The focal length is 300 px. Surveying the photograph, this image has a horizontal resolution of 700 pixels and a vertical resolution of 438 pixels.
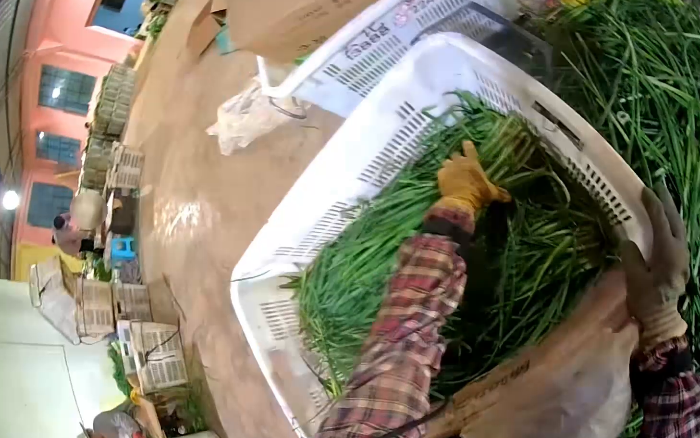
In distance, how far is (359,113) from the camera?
0.454 m

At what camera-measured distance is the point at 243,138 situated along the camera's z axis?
1.137 m

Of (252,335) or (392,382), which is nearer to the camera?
(392,382)

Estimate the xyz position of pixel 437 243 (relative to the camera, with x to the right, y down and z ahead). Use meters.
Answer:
(0.099, 0.028, 0.324)

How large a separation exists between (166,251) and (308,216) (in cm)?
158.6

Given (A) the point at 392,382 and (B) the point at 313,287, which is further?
(B) the point at 313,287

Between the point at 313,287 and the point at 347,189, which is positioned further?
the point at 313,287

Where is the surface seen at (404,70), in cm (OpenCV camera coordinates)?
(8.3, -22.9, 40.9)

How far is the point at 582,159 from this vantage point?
291 mm

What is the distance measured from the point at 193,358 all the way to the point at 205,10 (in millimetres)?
2504

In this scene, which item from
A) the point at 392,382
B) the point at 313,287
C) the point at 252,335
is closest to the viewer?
the point at 392,382

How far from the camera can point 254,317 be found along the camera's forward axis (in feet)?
1.924

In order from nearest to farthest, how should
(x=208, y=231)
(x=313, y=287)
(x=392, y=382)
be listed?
(x=392, y=382)
(x=313, y=287)
(x=208, y=231)

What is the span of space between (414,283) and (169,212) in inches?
73.69

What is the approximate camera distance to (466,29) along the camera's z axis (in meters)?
0.560

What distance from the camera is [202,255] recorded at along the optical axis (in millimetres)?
1372

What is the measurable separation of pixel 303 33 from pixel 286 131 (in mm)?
552

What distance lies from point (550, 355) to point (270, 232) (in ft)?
1.665

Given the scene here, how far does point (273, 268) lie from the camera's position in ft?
1.994

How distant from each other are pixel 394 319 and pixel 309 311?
396 millimetres

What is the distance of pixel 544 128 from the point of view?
1.106 ft

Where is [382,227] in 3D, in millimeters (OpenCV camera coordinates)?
(58, 15, 531)

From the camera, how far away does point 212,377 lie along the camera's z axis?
1.255m
